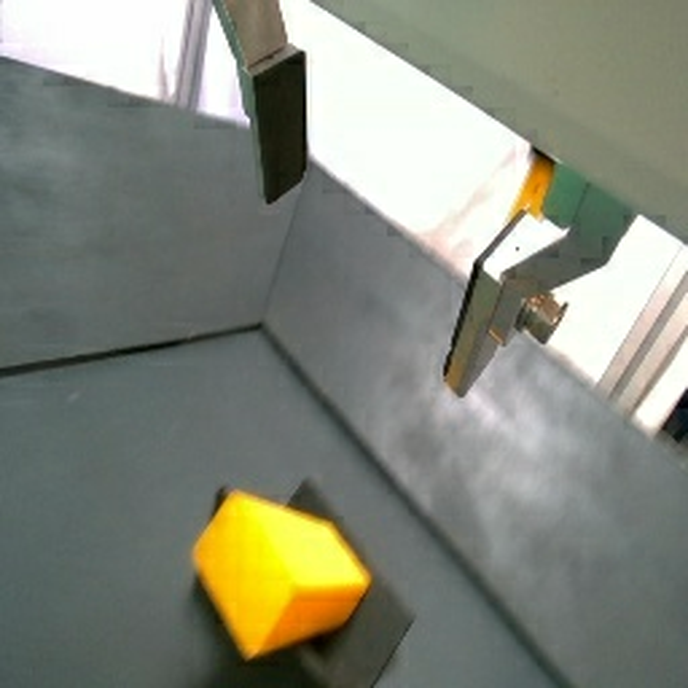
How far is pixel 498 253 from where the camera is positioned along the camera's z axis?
0.428 feet

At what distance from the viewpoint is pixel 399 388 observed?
49.0cm

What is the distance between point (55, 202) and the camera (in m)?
0.387

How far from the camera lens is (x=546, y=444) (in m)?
0.438

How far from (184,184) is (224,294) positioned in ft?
0.349

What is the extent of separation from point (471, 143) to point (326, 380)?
332 millimetres

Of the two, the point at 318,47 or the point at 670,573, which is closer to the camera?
the point at 670,573

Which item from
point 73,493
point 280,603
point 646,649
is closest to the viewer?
point 280,603

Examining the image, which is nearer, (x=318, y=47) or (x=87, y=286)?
(x=87, y=286)

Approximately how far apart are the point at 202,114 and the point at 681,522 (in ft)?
1.994

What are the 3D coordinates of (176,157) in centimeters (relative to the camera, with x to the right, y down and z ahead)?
(-18.4, -16.4, 48.3)

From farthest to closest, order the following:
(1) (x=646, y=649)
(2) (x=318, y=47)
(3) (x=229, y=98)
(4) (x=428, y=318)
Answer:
(3) (x=229, y=98)
(2) (x=318, y=47)
(4) (x=428, y=318)
(1) (x=646, y=649)

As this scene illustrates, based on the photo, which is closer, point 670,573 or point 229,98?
point 670,573

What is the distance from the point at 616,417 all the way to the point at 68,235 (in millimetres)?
563

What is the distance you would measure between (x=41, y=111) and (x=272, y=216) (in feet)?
0.906

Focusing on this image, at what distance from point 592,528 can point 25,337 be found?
1.764 ft

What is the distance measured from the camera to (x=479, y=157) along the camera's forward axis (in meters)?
0.589

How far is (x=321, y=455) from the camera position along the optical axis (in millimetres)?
448

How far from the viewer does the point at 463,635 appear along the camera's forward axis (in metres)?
0.363

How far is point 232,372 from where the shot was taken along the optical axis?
485mm

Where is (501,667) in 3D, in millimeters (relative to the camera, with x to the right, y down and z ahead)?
(141, 206, 356)

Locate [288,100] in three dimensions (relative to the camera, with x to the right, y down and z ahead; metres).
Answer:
(-0.022, -0.085, 0.194)

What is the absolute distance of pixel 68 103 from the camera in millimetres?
402
